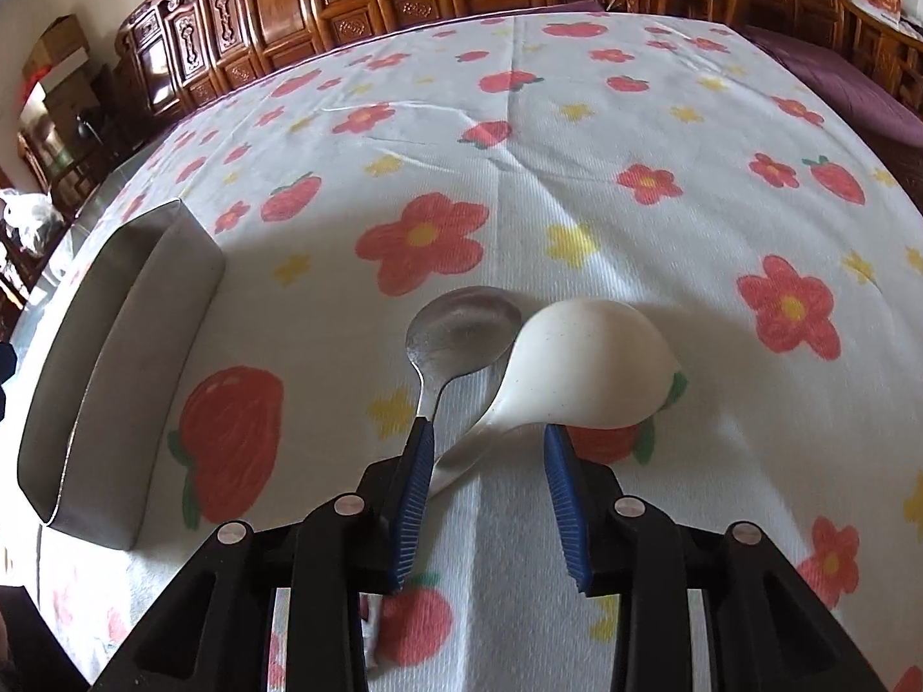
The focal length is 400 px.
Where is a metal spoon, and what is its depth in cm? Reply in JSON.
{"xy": [464, 330], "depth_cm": 15.0}
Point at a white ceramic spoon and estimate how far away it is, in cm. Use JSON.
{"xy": [586, 362], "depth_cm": 11.6}
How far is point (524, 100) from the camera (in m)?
0.26
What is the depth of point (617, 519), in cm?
7.3
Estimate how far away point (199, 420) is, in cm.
15.6
